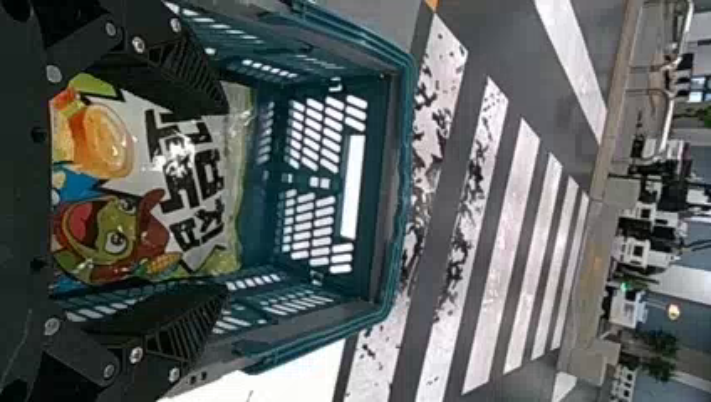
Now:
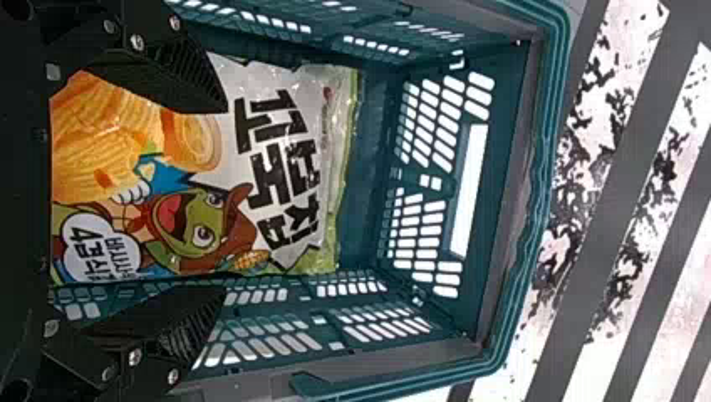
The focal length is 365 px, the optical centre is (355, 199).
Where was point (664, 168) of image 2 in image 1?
[475, 172]
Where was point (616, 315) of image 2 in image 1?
[453, 295]
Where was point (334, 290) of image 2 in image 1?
[242, 284]
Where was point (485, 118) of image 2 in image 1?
[362, 130]
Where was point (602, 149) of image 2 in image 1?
[433, 158]
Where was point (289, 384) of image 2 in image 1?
[232, 350]
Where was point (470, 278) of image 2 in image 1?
[360, 253]
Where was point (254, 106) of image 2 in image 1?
[163, 117]
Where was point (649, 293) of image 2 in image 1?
[474, 274]
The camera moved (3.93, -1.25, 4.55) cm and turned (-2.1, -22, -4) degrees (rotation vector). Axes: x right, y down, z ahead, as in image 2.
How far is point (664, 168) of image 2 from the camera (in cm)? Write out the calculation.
Match in image 1: (475, 172)
Lens distortion: small
Corrected for the turn = (475, 172) rotated by (2.1, 22, 4) degrees = (667, 166)
Shift in x = 667 - 664 = 3 px, too small to triangulate
Estimated depth ≈ 189.4 cm
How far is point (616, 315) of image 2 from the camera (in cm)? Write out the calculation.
Match in image 1: (453, 295)
Lens distortion: small
Corrected for the turn = (453, 295) rotated by (2.1, 22, 4) degrees = (619, 312)
Shift in x = 619 - 616 = 3 px, too small to triangulate
Estimated depth ≈ 200.6 cm
